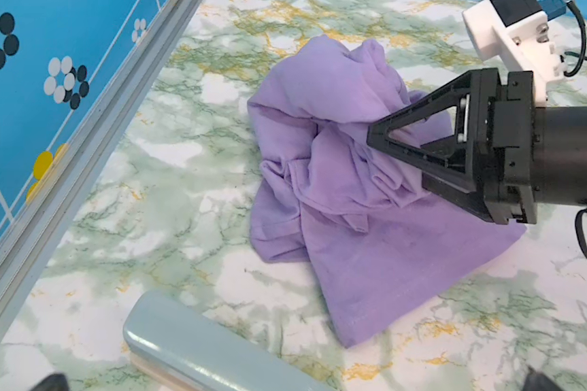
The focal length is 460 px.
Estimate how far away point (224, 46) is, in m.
0.529
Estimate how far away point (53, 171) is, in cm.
47.3
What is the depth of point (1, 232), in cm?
42.5
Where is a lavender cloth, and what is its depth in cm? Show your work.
Pixel: (347, 213)
Edges: (266, 75), (431, 297)
Size in the image = √((431 − 266)² + (297 − 75)²) = 277 px
Real size ≈ 22.0 cm
Distance = focal length × real size / size in the image = 460 × 22.0 / 277 = 36.5 cm
